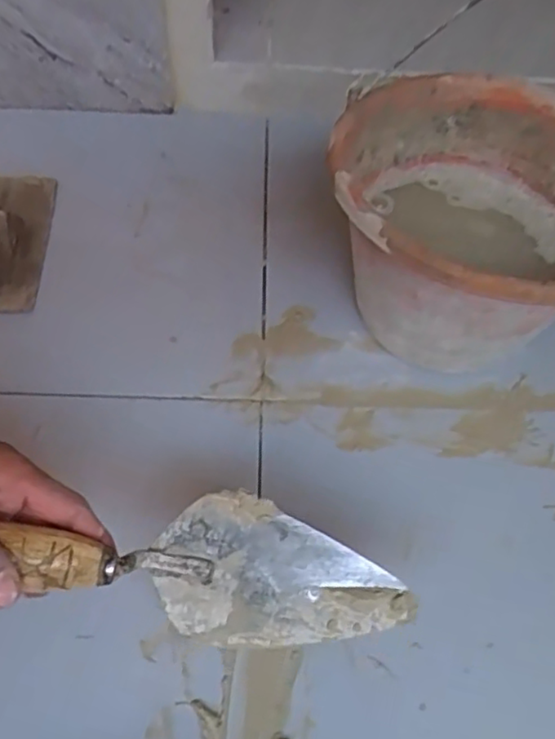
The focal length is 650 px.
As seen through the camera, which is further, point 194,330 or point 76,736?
point 194,330

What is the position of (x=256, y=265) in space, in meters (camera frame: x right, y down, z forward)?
(-0.021, -0.101, 0.657)

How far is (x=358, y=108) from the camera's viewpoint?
534 mm

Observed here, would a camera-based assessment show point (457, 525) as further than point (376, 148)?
No

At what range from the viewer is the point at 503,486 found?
20.39 inches

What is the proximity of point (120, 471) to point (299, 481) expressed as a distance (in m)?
0.149

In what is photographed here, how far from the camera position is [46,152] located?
76.5 centimetres

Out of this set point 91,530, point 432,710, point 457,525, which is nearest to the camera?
point 91,530

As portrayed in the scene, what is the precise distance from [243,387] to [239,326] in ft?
0.220

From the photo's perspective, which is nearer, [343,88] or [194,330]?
[194,330]

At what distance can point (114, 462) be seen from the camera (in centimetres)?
53.7

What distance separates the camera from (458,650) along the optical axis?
0.452m

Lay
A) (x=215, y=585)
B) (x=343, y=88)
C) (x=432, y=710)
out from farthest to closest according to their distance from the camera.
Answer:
(x=343, y=88)
(x=432, y=710)
(x=215, y=585)

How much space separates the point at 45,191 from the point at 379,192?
13.50 inches

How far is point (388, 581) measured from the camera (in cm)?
38.2

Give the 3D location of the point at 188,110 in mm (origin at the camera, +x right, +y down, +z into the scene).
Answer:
(-101, -291, 768)

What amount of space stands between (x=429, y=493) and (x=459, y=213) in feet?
0.828

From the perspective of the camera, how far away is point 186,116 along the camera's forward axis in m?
0.769

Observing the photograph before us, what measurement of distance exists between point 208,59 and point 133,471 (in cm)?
46.7

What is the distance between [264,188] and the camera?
70.9cm

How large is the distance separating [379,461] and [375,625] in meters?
0.171

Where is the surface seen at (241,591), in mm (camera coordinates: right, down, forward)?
(-22, 136, 385)

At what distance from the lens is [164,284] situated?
648mm
